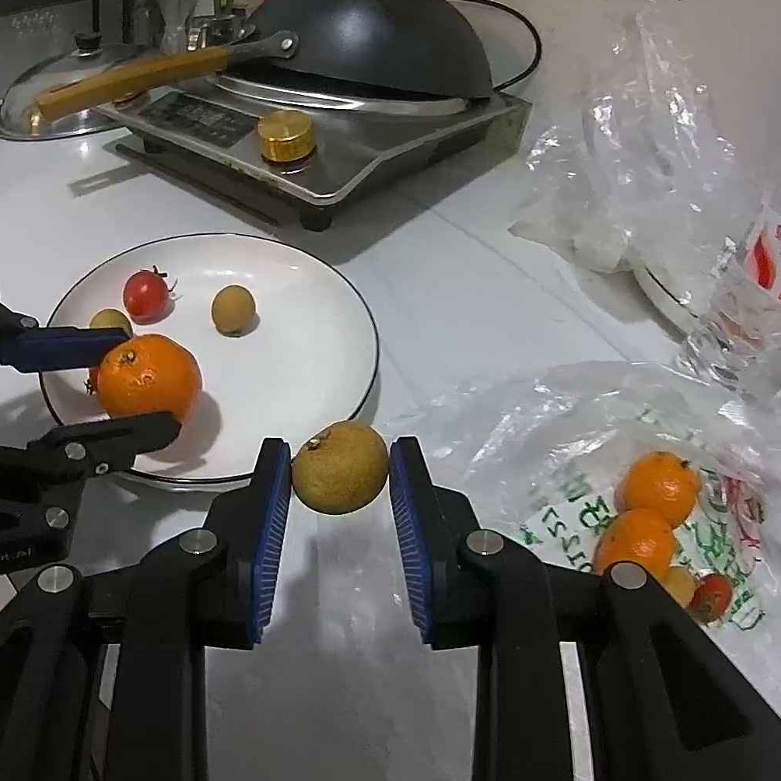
grip width for the brownish-yellow fruit (cm) = 2.7
range to the brownish-yellow fruit (cm) = 11.4
